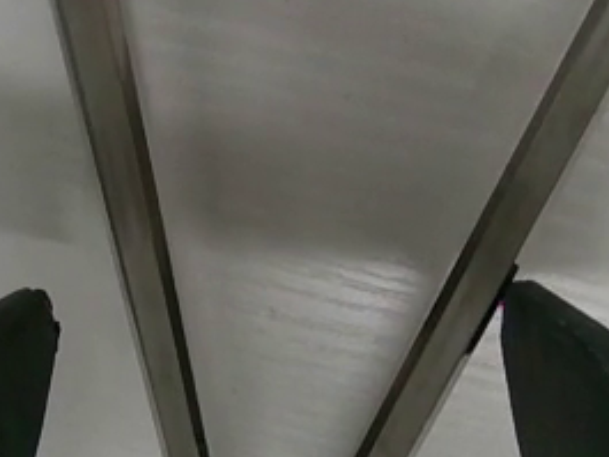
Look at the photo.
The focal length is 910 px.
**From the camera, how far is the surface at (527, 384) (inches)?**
Around 5.2 in.

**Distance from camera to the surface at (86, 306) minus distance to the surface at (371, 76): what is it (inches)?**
The surface at (86, 306) is farther by 1.0 in.

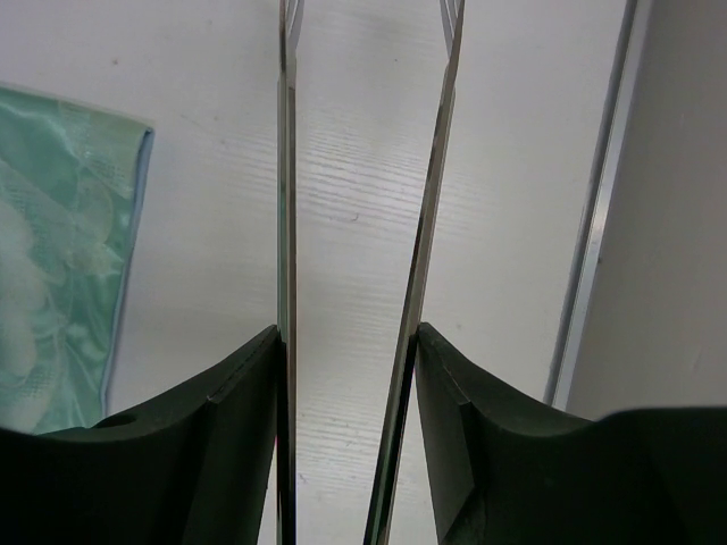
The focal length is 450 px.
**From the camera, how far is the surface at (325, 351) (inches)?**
Around 10.4 in.

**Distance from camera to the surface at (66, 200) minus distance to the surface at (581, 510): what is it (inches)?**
The surface at (66, 200) is farther by 7.6 in.

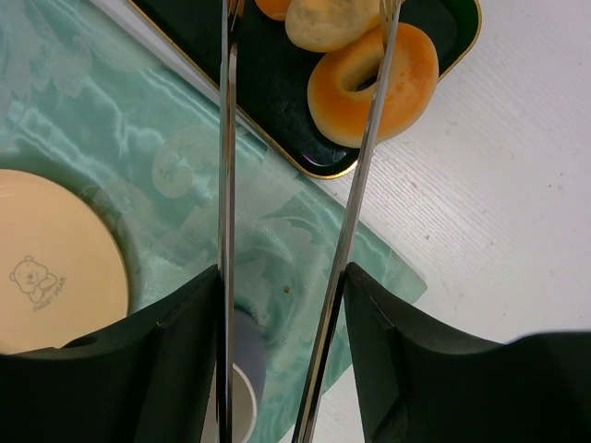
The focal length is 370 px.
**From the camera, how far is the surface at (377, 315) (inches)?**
Around 3.5 in.

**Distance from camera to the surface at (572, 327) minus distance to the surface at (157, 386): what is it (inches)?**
The surface at (572, 327) is farther by 9.5 in.

